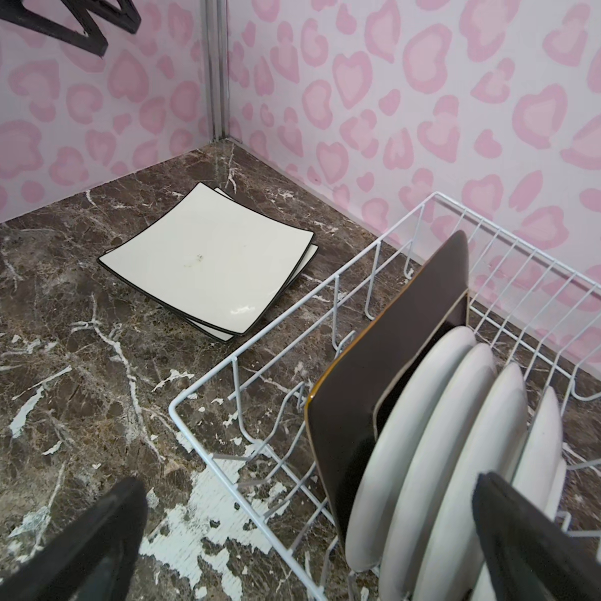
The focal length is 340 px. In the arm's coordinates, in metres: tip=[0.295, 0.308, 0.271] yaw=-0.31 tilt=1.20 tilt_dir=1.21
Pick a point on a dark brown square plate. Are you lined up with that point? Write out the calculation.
Dark brown square plate: at (393, 353)
Where the gripper would land if it went straight down: (264, 579)
Error right in the image: about 0.063 m
Error up in the image: about 0.089 m
Image right, in the arm's axes = (cos(yaw), sin(yaw)) = (cos(-0.31), sin(-0.31)) = (0.952, -0.305)
Image up, in the arm's axes = (-sin(yaw), cos(yaw)) = (0.305, 0.952)
Move = error right * image right + error up * image up = 0.063 * (0.952, -0.305) + 0.089 * (0.305, 0.952) = (0.087, 0.066) m
Target = tip + move = (0.295, 0.308) + (0.087, 0.066) = (0.382, 0.374) m
Length of the move = sqrt(0.087^2 + 0.066^2) = 0.109 m
Lined up (within 0.02 m)? 0.109 >= 0.02, so no
